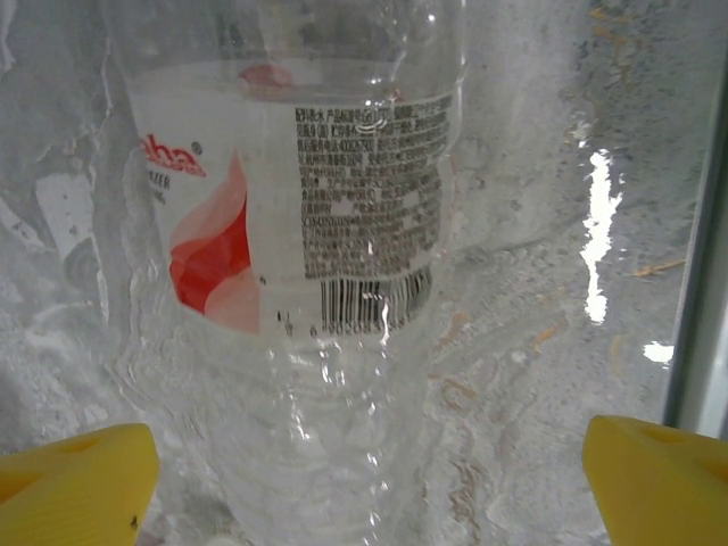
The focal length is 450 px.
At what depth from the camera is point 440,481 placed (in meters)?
0.21

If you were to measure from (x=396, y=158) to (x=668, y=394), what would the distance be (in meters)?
0.16

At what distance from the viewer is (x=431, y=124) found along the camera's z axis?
0.07 meters

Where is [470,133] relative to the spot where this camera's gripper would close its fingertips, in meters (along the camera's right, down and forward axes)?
(0.028, -0.074, 0.030)

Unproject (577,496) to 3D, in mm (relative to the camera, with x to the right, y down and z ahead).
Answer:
(99, 105, 206)

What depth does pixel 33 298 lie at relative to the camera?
0.17 metres

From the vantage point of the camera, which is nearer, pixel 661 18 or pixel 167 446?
pixel 661 18

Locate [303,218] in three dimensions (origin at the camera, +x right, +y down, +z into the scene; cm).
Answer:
(-1.0, -0.9, 7.4)

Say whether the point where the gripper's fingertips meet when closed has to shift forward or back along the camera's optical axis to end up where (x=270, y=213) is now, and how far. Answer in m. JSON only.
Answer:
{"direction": "back", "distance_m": 0.020}

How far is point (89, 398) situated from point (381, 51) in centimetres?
19.8

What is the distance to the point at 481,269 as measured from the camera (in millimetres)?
146

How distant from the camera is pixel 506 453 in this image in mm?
195

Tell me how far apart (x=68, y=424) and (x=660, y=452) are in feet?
0.81

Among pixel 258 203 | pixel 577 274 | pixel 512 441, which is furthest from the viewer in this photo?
pixel 512 441

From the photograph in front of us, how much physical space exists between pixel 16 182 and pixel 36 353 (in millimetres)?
84

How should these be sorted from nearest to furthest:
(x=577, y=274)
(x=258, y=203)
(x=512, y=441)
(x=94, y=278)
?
(x=258, y=203), (x=577, y=274), (x=94, y=278), (x=512, y=441)

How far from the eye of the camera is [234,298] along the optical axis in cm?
8.6

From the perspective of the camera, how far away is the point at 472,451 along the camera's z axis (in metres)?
0.20

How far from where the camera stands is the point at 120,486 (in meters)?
0.08

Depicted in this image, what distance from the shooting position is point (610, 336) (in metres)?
0.16

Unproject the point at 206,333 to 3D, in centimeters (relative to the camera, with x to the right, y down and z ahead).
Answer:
(-3.5, 1.3, 9.7)

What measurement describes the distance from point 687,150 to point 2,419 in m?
0.31

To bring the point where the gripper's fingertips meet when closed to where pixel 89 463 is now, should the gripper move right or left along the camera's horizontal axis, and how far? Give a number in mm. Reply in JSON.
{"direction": "left", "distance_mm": 47}

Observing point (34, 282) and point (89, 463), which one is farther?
point (34, 282)

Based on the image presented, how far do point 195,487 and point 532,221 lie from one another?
0.714 feet

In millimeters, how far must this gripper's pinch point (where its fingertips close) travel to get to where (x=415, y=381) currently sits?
78

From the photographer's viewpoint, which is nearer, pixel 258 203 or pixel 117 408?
pixel 258 203
